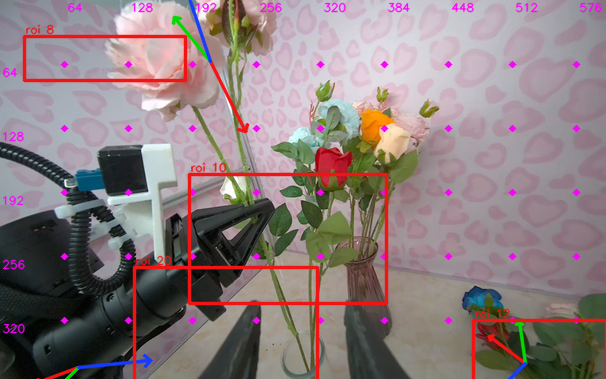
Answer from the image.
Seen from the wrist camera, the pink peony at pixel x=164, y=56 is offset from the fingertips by 9.3 cm to the left.
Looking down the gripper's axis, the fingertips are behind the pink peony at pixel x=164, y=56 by 11.0 cm.
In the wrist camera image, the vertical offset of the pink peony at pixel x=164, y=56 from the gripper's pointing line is 9.9 cm up.
